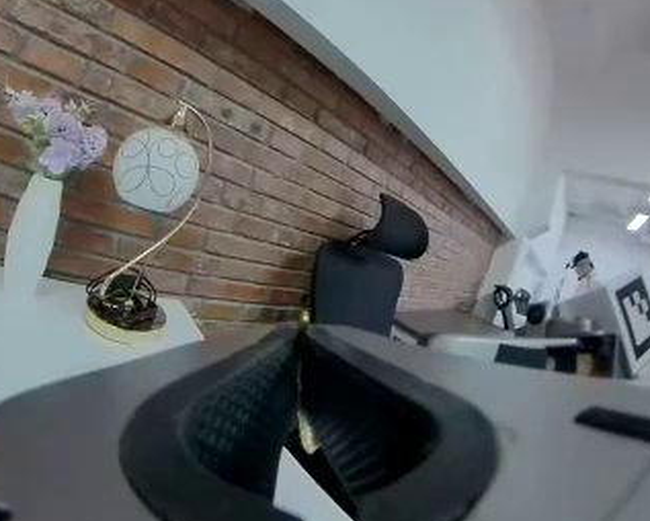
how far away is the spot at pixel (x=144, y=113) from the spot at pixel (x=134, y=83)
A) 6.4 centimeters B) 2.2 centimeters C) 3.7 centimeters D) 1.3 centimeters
A
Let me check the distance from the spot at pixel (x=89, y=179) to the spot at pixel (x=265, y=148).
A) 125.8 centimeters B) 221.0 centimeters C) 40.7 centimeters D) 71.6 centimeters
C
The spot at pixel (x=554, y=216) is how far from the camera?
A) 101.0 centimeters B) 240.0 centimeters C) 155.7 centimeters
B
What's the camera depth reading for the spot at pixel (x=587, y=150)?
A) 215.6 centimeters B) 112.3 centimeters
A
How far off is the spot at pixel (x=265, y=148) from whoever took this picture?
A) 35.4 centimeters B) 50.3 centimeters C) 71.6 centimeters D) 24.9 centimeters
C
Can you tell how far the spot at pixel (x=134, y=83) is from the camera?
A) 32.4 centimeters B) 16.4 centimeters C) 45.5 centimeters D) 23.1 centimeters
C
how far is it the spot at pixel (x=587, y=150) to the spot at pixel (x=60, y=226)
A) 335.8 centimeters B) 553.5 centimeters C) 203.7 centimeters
A
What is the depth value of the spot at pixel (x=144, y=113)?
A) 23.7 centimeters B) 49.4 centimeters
B
